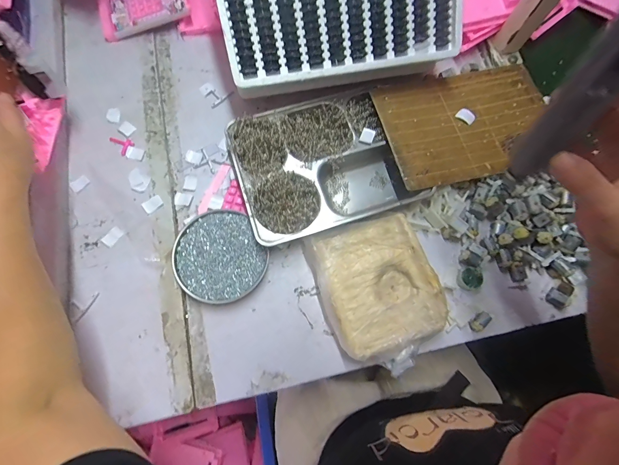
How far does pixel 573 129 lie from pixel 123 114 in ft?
1.981

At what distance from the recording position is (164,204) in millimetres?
472

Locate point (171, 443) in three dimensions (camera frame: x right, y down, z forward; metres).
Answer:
(-0.292, 0.447, 0.637)

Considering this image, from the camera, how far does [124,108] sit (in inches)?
20.27

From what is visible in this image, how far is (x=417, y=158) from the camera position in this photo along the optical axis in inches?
18.27

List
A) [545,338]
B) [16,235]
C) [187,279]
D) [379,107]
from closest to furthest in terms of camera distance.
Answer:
[16,235] < [187,279] < [379,107] < [545,338]

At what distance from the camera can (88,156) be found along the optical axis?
0.489 metres

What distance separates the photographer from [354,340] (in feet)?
1.326

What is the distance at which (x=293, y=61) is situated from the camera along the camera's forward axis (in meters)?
0.441

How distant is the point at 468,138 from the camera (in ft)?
1.597

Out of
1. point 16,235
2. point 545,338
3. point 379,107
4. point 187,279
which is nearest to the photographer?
point 16,235

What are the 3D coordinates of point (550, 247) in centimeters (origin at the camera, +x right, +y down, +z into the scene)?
(36.2, 2.3, 45.1)

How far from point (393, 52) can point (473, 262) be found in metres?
0.342

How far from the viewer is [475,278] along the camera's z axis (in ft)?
1.454

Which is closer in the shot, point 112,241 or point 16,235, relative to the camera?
point 16,235

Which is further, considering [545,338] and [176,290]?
[545,338]

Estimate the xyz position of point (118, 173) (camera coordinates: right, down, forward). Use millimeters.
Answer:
(-306, -95, 481)

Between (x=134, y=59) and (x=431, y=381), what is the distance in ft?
2.467

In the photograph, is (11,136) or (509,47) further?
(509,47)

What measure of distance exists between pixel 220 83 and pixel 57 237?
35.9 centimetres

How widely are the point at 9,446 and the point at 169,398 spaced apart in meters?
0.188

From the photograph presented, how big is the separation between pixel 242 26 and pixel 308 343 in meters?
0.456

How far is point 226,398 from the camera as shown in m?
0.406
